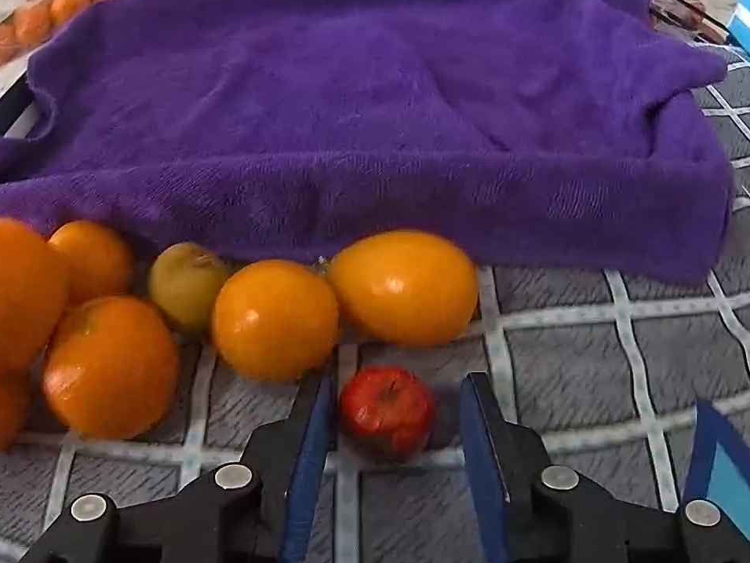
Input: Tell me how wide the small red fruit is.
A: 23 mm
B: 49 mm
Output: A
